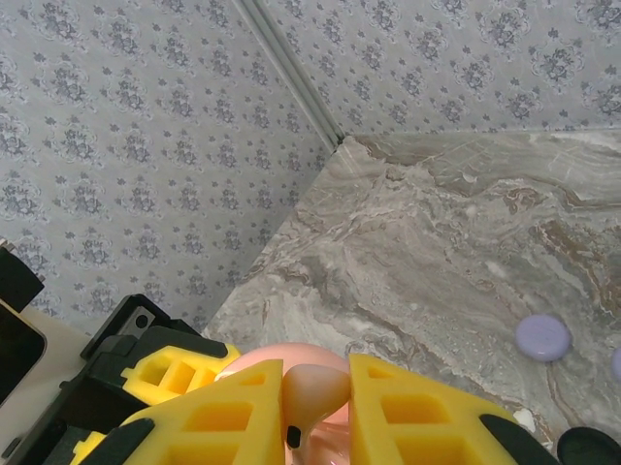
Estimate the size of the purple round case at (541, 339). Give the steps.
Actual size ≈ 4.9 cm
Edge pixels: (532, 357), (553, 316)
Size in pixels = √((553 − 532)² + (357 − 316)²) = 46 px
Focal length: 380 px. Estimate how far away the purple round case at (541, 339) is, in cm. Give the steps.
Depth = focal length × actual size / size in pixels = 380 × 4.9 / 46 = 40.5 cm
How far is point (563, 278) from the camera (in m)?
0.432
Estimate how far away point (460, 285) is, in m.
0.495
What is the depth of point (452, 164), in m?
0.644
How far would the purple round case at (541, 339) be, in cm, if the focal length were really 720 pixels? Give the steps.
Depth = focal length × actual size / size in pixels = 720 × 4.9 / 46 = 76.7 cm
